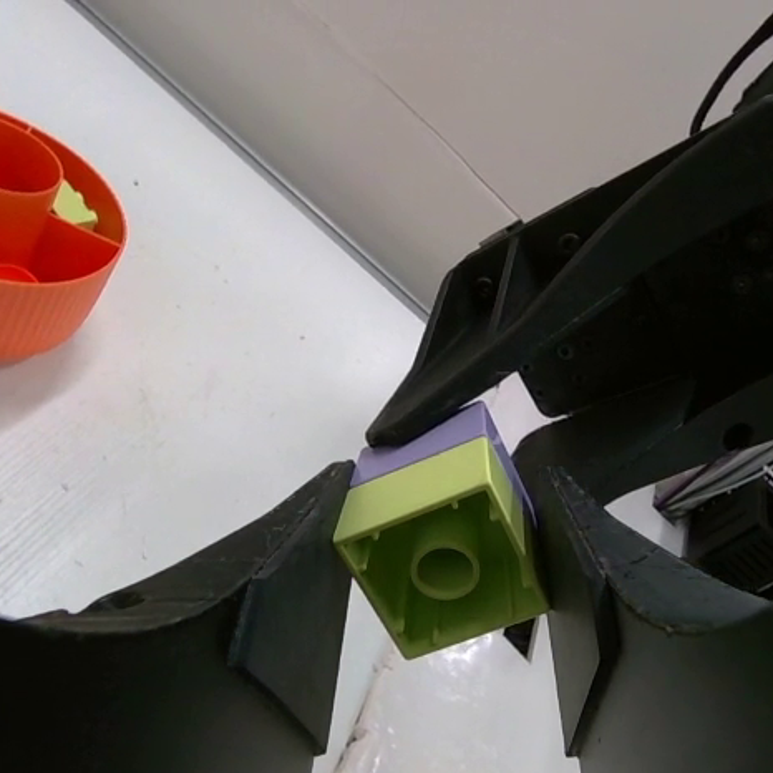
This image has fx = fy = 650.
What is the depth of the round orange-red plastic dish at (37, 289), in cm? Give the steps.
True span: about 13.3 cm
Edge pixels: (30, 126), (30, 355)
Span in pixels = 355 - 126 = 229 px
Distance = focal length * true span / span in pixels = 650 * 13.3 / 229 = 37.8 cm
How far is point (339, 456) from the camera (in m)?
0.561
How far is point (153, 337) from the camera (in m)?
0.504
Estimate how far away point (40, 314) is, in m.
0.373
